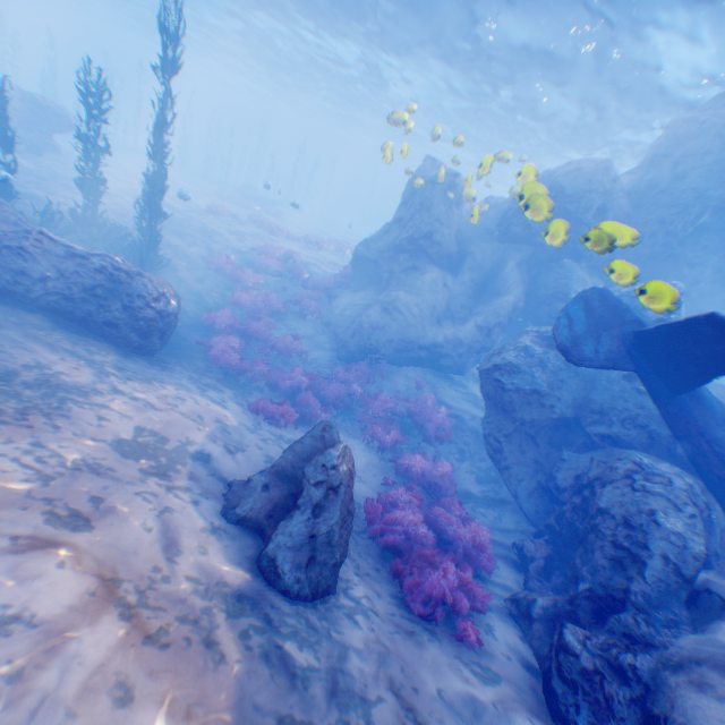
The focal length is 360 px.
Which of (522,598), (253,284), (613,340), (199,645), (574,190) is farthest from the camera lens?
(253,284)

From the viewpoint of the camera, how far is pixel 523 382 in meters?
9.73

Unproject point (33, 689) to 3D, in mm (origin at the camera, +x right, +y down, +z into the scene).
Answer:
(-2090, 2076, 2303)

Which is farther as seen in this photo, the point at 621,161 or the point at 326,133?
the point at 326,133

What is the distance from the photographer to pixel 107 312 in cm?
870

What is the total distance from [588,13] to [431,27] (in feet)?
26.4

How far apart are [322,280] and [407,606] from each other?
1539 centimetres

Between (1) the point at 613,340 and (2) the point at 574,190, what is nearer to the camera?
(1) the point at 613,340

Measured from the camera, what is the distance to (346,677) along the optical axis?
3770 mm

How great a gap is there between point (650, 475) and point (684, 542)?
1.49 m

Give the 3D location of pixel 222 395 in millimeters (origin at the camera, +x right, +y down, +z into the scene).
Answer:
(-3911, 934, 10133)

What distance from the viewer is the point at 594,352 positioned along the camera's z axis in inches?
318

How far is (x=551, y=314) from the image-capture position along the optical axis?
576 inches

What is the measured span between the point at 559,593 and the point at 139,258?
15.3 meters

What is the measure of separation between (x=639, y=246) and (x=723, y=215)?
3168 millimetres

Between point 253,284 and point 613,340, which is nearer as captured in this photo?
point 613,340

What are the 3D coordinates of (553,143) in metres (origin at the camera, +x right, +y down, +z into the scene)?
(14.56, -16.72, 27.66)

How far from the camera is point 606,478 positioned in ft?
23.5

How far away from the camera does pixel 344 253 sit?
27156mm

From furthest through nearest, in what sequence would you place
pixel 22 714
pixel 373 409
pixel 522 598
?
pixel 373 409
pixel 522 598
pixel 22 714

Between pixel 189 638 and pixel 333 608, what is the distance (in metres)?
2.19

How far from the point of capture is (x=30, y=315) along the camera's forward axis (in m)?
7.81

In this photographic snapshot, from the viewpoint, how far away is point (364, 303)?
16203 millimetres
